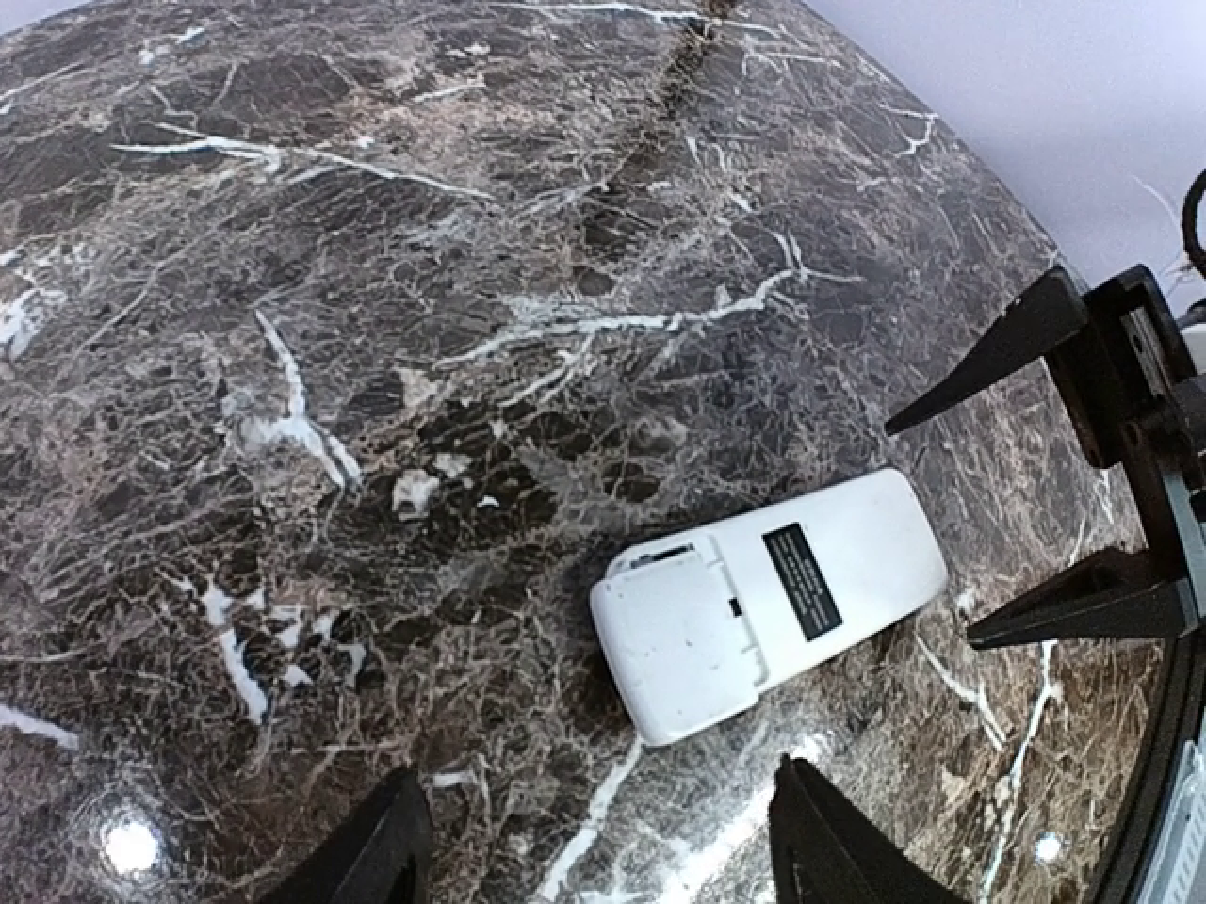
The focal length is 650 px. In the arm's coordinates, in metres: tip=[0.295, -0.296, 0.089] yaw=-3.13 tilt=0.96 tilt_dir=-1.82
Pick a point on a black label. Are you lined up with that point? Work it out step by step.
Black label: at (788, 550)
Spot straight below the gripper: (502, 788)
Error right in the picture: about 0.086 m
Error up in the picture: about 0.070 m
Picture right, in the arm's axes = (cos(yaw), sin(yaw)) = (cos(-3.13), sin(-3.13)) = (-1.000, -0.012)
Picture up, in the arm's axes = (-sin(yaw), cos(yaw)) = (0.012, -1.000)
Move = error right * picture right + error up * picture up = 0.086 * (-1.000, -0.012) + 0.070 * (0.012, -1.000) = (-0.085, -0.071) m
New position = tip + move = (0.295, -0.296) + (-0.085, -0.071) = (0.210, -0.367) m
Length of the move = sqrt((-0.085)^2 + (-0.071)^2) = 0.111 m
Lined up (within 0.02 m)? 0.111 >= 0.02, so no
